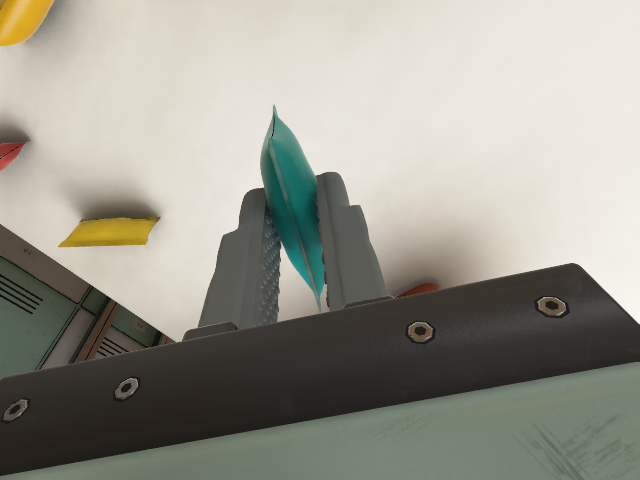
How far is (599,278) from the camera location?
435 millimetres

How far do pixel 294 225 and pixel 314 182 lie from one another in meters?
0.02

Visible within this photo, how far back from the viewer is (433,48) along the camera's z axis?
28.1 cm

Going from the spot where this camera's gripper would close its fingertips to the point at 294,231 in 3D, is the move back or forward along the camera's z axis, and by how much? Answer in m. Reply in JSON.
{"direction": "back", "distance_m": 0.028}

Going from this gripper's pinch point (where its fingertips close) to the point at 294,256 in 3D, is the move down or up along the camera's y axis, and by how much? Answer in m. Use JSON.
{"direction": "down", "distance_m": 0.022}

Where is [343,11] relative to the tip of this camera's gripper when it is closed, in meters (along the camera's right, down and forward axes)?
(0.026, -0.147, 0.112)

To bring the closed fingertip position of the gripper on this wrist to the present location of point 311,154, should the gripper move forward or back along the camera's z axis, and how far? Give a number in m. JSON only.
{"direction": "forward", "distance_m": 0.172}

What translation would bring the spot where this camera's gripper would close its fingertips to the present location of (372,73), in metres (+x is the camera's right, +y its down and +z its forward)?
(0.051, -0.114, 0.137)

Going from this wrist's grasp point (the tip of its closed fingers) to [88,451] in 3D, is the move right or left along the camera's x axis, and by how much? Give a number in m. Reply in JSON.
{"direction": "left", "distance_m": 0.025}

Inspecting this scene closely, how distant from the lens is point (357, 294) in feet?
0.28

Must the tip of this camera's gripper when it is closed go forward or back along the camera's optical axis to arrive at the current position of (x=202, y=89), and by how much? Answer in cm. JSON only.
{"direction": "forward", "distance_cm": 13.5}

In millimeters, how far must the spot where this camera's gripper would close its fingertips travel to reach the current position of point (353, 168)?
193

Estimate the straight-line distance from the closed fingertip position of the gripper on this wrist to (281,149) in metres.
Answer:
0.04

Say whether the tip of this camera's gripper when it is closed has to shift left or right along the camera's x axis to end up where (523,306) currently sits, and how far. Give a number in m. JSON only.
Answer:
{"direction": "right", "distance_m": 0.042}

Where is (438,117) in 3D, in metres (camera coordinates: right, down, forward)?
(0.100, -0.104, 0.312)

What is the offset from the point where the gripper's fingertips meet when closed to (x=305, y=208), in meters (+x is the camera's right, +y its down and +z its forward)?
(0.004, 0.005, -0.022)

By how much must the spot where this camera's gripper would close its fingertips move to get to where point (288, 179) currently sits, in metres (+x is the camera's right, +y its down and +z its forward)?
(-0.001, -0.004, -0.031)

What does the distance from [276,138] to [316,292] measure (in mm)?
61

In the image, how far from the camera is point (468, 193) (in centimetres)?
35.7

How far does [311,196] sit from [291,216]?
1.5cm
